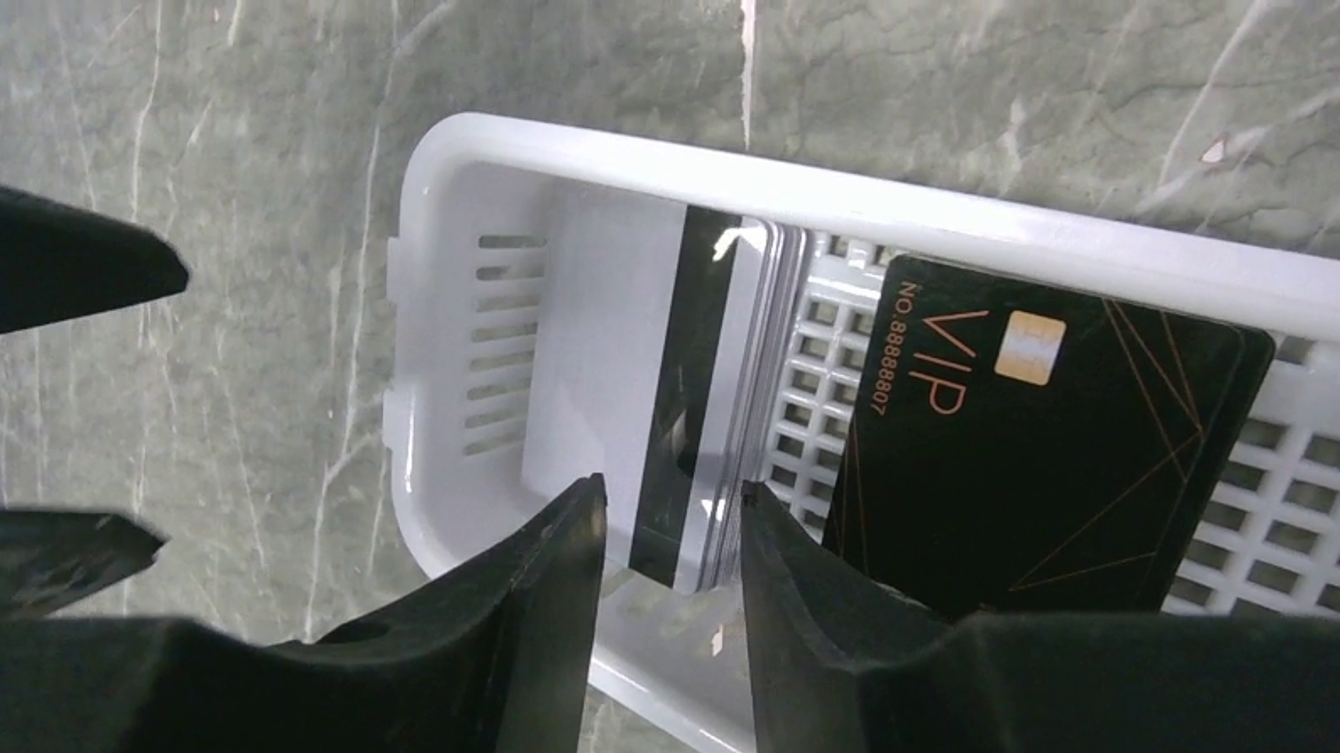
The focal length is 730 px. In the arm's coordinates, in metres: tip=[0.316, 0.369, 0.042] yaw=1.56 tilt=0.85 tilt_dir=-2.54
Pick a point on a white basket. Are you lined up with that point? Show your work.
White basket: pixel (1296, 549)
Spot straight below the gripper: (703, 477)
Gap right in the picture ≈ 0.104 m
Gap up in the picture ≈ 0.001 m
Picture right, in the arm's axes = (cos(yaw), sin(yaw)) = (cos(1.56), sin(1.56)) = (0.011, 1.000)
Picture up, in the arm's axes = (-sin(yaw), cos(yaw)) = (-1.000, 0.011)
Move = gap right × picture right + gap up × picture up = 0.104 × (0.011, 1.000) + 0.001 × (-1.000, 0.011) = (0.000, 0.104) m
New position = tip + move = (0.316, 0.369) + (0.000, 0.104) = (0.316, 0.473) m
Distance to move = √(0.000² + 0.104²) = 0.104 m
Lined up (within 0.02 m)? 0.104 ≥ 0.02, so no
